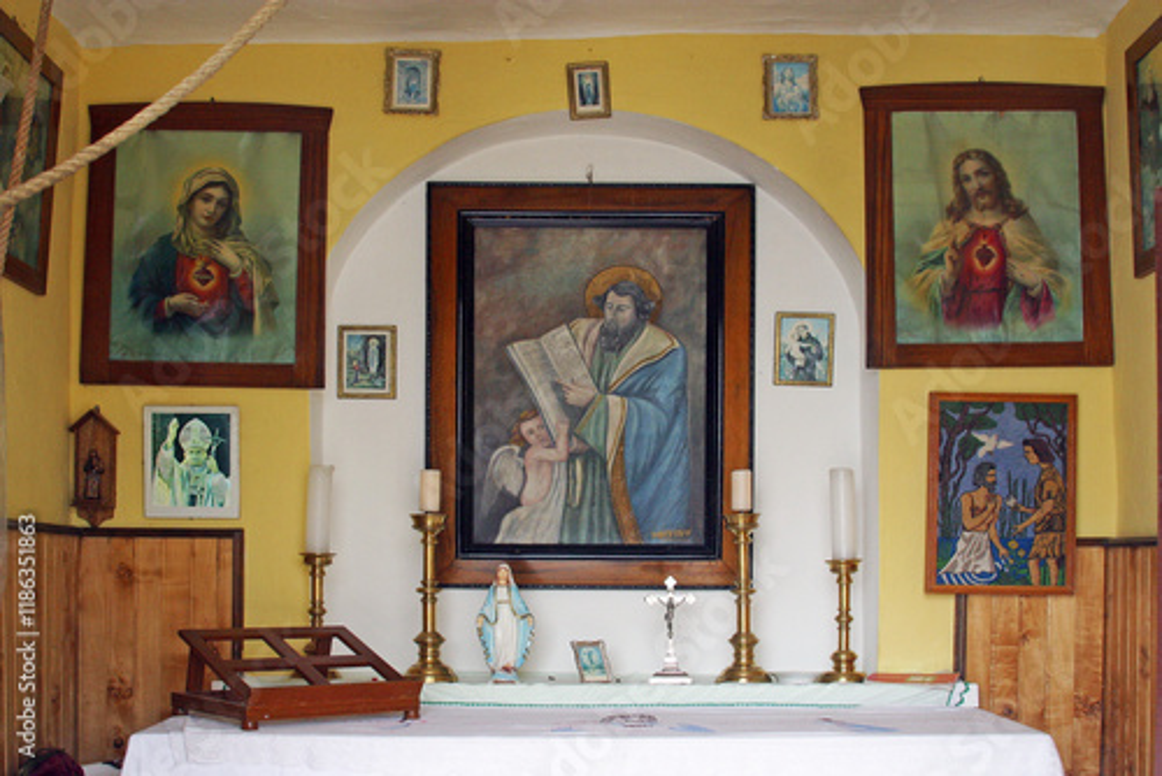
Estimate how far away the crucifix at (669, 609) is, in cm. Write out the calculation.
Opposite edges: (670, 575), (670, 684)
True size ≈ 37.9 cm
Apparent size = 684 − 575 = 109 px
Focal length ≈ 1480 px
Distance from the camera = focal length × true size / apparent size = 1480 × 37.9 / 109 = 514.6 cm
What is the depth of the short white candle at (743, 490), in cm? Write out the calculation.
Opposite edges: (741, 469), (741, 512)
True size ≈ 15.5 cm
Apparent size = 512 − 469 = 43 px
Distance from the camera = focal length × true size / apparent size = 1480 × 15.5 / 43 = 533.5 cm
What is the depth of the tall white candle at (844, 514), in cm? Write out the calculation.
Opposite edges: (842, 467), (844, 560)
True size ≈ 32.7 cm
Apparent size = √((844 − 842)² + (560 − 467)²) = 93 px
Distance from the camera = focal length × true size / apparent size = 1480 × 32.7 / 93 = 520.4 cm
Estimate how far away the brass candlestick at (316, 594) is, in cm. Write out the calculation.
Opposite edges: (318, 552), (316, 627)
True size ≈ 26.1 cm
Apparent size = √((318 − 316)² + (627 − 552)²) = 75 px
Distance from the camera = focal length × true size / apparent size = 1480 × 26.1 / 75 = 515.0 cm
